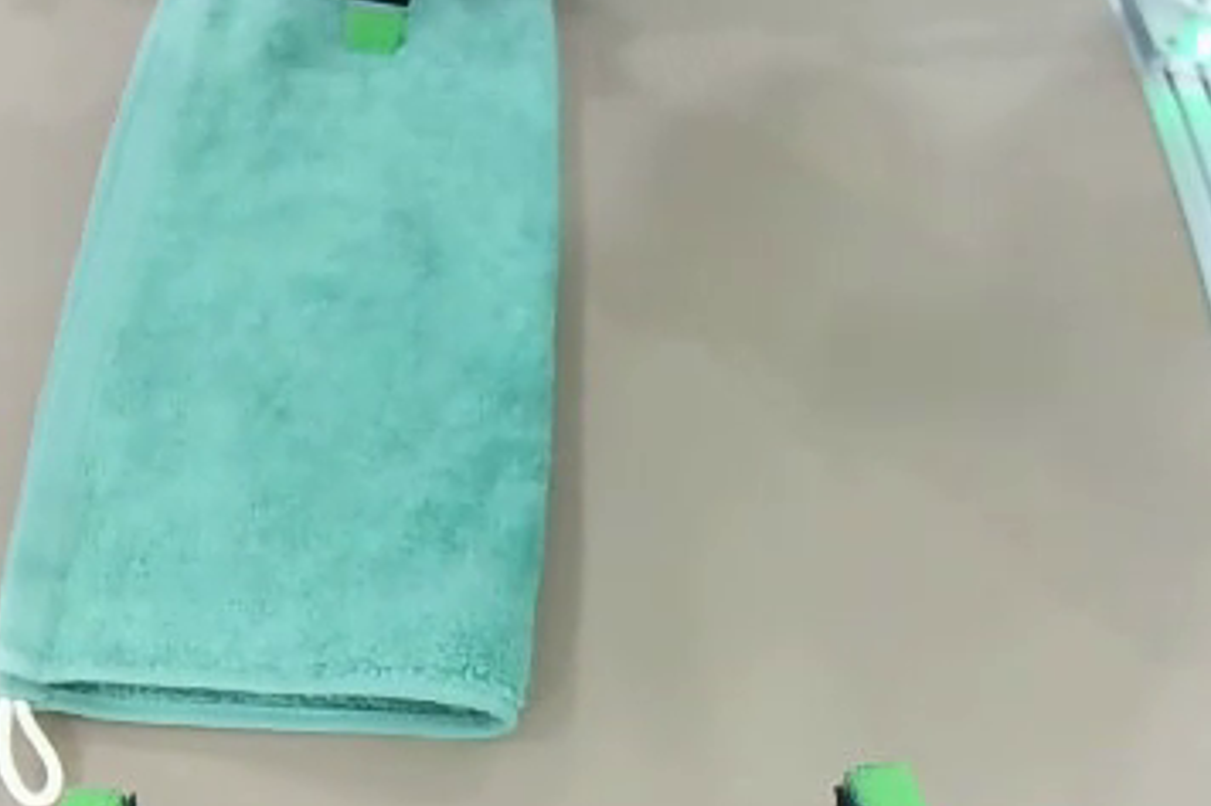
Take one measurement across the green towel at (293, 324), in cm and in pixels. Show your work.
Actual size: about 17.6 cm
Opposite edges: (67, 308), (552, 344)
Size in pixels = sqrt((552 - 67)^2 + (344 - 308)^2) = 486 px
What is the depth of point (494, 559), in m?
0.388
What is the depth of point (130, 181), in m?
0.458
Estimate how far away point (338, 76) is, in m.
0.476
